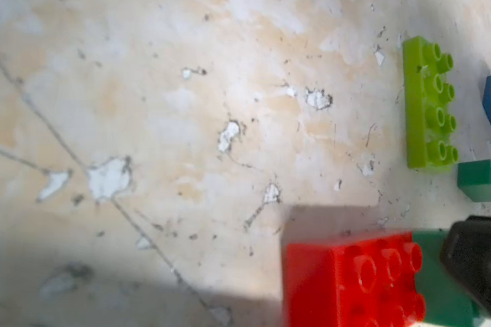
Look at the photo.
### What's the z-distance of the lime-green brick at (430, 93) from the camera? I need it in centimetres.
17

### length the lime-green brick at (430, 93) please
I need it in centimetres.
6

